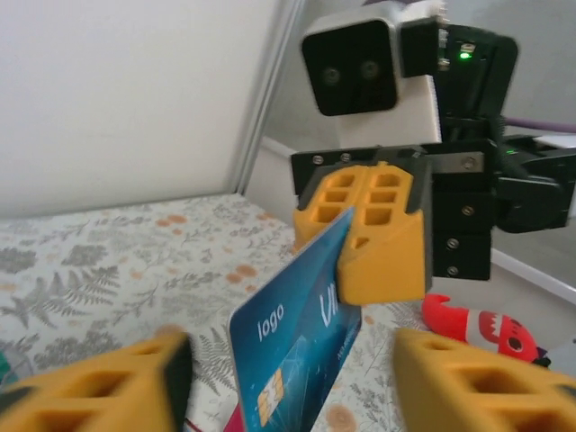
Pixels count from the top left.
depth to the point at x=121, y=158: 74cm
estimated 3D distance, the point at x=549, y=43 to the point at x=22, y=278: 94cm
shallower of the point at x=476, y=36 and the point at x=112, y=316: the point at x=476, y=36
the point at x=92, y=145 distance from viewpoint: 67cm
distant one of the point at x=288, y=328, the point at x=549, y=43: the point at x=549, y=43
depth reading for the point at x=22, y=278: 46cm
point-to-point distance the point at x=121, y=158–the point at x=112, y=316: 39cm
